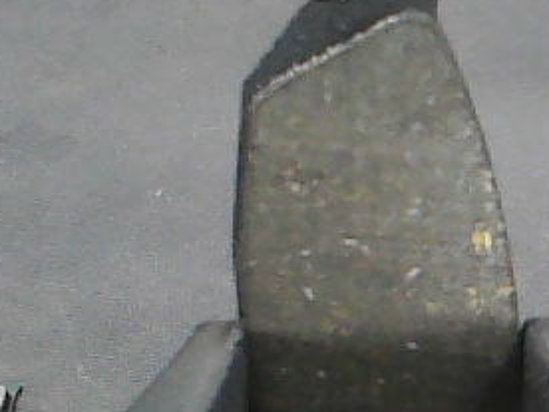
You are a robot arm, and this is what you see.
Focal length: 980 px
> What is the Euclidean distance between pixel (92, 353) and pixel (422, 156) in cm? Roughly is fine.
51 cm.
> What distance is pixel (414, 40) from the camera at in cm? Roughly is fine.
13 cm.
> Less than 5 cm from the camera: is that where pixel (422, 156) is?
No.
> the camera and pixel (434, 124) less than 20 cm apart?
Yes.
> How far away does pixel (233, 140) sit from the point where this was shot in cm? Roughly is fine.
73 cm.
